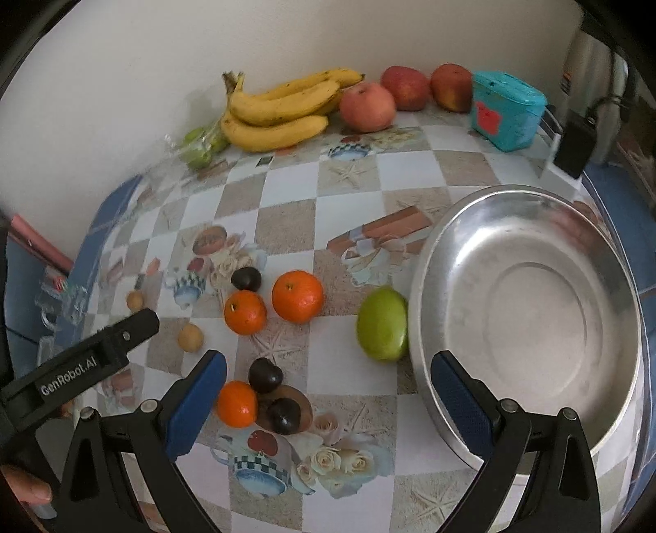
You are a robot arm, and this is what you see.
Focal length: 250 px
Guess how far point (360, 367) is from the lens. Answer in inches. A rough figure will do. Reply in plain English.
Looks like 7 inches.
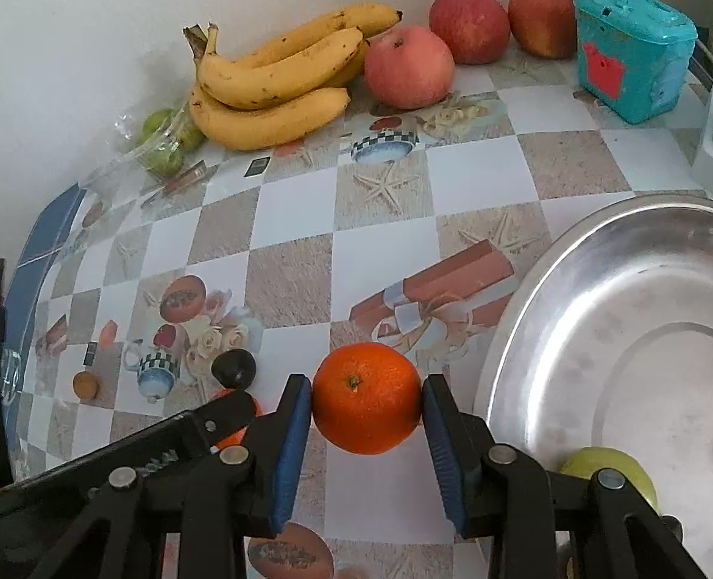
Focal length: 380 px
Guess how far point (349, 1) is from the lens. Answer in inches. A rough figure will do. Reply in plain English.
Looks like 12 inches.
